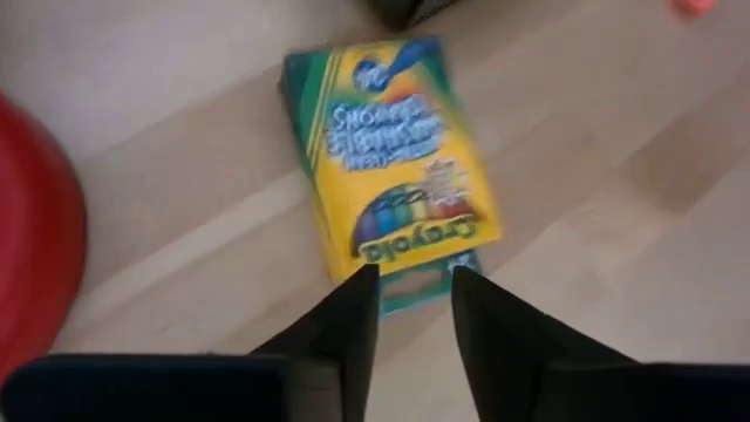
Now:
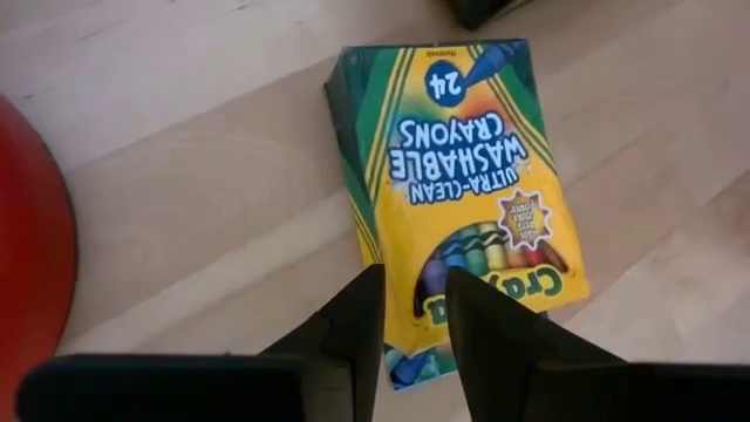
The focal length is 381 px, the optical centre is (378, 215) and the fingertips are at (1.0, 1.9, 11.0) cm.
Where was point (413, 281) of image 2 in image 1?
[350, 231]
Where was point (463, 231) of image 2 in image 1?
[391, 191]
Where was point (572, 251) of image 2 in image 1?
[486, 203]
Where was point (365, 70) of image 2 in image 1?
[303, 72]
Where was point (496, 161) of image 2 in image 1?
[416, 135]
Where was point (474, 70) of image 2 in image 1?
[395, 64]
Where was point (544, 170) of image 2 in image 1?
[460, 141]
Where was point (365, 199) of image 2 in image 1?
[309, 170]
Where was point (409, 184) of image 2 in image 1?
[343, 157]
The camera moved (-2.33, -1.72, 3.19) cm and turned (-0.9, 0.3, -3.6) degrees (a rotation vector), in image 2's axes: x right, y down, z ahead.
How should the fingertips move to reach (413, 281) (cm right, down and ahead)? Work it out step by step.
In image 1: (350, 231)
Lens distortion: small
Corrected for the turn = (350, 231) rotated by (0.9, -0.3, 3.6) degrees = (347, 223)
Parallax in x = 347 - 413 = -66 px
Pixels from centre = 347 - 378 = -31 px
Depth = (focal length × move right - pixels from centre × move ahead) / parallax = (381 × (-2.33) - (-31) × 3.19) / (-66) = (-887.73 - (-98.89)) / (-66) = -788.84 / (-66) = 12.0 cm
Right of the camera = (x - centre x) × depth / focal length = (413 - 378) × 12.0 / 381 = 1.1 cm
Down from the camera = (y - centre y) × depth / focal length = (281 - 215) × 12.0 / 381 = 2.1 cm
Offset = (right, down, depth) - fingertips = (1.1, 2.1, 12.0) - (1.0, 1.9, 11.0) = (0.1, 0.2, 1.0) cm
Between the fingers? maybe
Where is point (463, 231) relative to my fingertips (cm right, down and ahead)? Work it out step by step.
In image 1: (391, 191)
Lens distortion: small
Corrected for the turn = (391, 191) rotated by (0.9, -0.3, 3.6) degrees = (391, 186)
Parallax in x = 391 - 463 = -72 px
Pixels from centre = 391 - 378 = 13 px
Depth = (focal length × move right - pixels from centre × move ahead) / parallax = (381 × (-2.33) - 13 × 3.19) / (-72) = (-887.73 - 41.47) / (-72) = -929.2 / (-72) = 12.9 cm
Right of the camera = (x - centre x) × depth / focal length = (463 - 378) × 12.9 / 381 = 2.9 cm
Down from the camera = (y - centre y) × depth / focal length = (231 - 215) × 12.9 / 381 = 0.5 cm
Offset = (right, down, depth) - fingertips = (2.9, 0.5, 12.9) - (1.0, 1.9, 11.0) = (1.9, -1.4, 1.9) cm
Between the fingers? no
